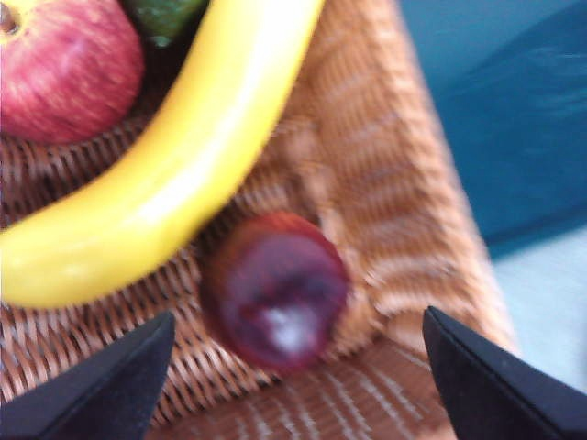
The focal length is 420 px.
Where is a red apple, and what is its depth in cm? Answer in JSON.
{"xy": [64, 69], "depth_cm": 14.0}
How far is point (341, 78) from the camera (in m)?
0.188
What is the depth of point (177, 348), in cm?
19.7
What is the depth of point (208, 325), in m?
0.158
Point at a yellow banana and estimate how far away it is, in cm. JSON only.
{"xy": [155, 193], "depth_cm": 15.8}
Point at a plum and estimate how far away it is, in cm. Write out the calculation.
Pixel: (276, 291)
Edge pixels: (229, 350), (324, 235)
Span in pixels = sqrt((324 - 229)**2 + (350 - 235)**2) = 149 px
True span ~ 5.6 cm
Depth = focal length * true span / span in pixels = 420 * 5.6 / 149 = 15.8 cm
